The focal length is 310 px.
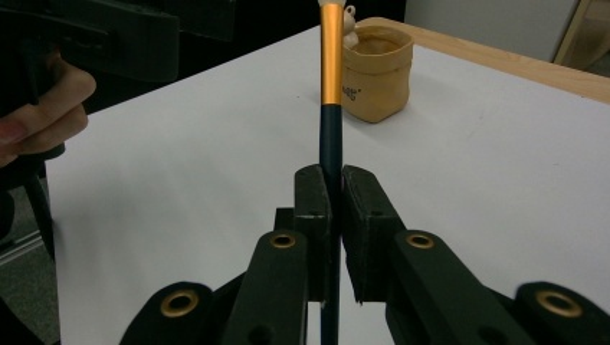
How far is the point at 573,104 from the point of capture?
314 millimetres

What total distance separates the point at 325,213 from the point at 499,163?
0.858 ft

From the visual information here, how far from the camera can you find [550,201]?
0.774 ft

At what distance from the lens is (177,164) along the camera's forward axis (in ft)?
1.08

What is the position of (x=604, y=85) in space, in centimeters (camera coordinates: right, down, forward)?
(34.8, -10.0, 36.0)

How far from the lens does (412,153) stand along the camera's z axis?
0.29 m

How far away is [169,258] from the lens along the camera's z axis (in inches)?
9.69

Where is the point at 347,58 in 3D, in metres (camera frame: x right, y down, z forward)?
(0.042, -0.110, 0.302)

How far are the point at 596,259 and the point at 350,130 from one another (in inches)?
8.56

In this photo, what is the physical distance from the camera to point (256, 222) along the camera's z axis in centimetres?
26.0

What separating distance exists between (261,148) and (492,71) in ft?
0.98

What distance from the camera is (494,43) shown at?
1345 millimetres

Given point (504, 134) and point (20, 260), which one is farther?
point (20, 260)

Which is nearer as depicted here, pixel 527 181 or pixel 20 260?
pixel 527 181

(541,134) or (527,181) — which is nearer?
(527,181)

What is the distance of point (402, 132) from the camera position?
12.51 inches

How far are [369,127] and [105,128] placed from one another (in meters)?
0.34

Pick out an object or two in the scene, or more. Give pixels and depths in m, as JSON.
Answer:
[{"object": "makeup brush", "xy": [331, 108], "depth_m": 0.088}]
